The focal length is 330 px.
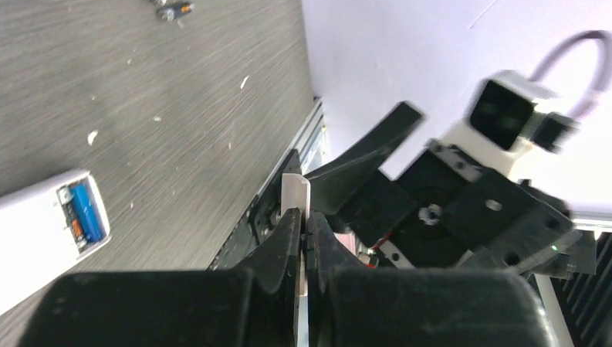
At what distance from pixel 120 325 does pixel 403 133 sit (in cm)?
23.0

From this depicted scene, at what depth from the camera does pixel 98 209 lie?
223mm

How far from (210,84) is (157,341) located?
1.186 feet

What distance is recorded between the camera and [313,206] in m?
0.222

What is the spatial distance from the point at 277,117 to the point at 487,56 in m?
0.421

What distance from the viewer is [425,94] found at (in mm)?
698

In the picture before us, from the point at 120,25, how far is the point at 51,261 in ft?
0.565

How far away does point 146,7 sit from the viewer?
272mm

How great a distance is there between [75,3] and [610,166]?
91.8 centimetres

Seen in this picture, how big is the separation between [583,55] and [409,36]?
0.305 metres

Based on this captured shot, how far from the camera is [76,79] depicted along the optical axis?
0.219 m

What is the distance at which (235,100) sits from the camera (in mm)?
415

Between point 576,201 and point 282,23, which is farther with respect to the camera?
point 576,201

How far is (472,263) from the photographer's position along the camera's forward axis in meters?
0.185

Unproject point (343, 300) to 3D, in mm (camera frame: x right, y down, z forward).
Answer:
(4, 12, 33)

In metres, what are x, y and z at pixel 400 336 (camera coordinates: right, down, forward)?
(0.009, 0.015, 0.030)

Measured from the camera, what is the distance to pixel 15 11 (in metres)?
0.185

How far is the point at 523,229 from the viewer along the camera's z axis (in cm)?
18.8

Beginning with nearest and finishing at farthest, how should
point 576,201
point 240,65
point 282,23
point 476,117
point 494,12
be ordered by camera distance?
point 476,117, point 240,65, point 282,23, point 494,12, point 576,201

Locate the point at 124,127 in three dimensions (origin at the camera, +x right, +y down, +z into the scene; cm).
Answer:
(-14.1, -3.6, 25.8)

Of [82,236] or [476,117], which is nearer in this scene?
[82,236]

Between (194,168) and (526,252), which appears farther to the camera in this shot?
(194,168)

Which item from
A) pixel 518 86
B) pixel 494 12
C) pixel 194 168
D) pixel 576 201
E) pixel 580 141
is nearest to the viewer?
pixel 518 86
